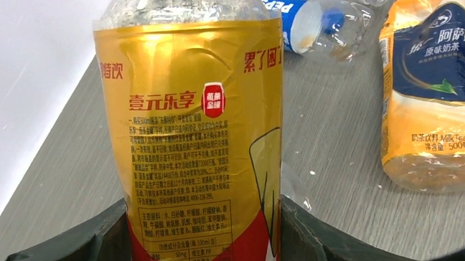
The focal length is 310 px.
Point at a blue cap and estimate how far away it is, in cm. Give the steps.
Position in the image: (333, 18)
Edges: (321, 21), (344, 21)
Size in pixels = 344 - 321 = 23 px
Physical size ~ 2.8 cm
Depth = focal length * physical size / size in pixels = 310 * 2.8 / 23 = 37.7 cm
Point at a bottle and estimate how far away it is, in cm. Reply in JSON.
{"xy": [436, 147], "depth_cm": 21.5}
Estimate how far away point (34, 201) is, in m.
0.539
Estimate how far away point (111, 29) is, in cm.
8.8
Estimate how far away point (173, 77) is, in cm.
8.6
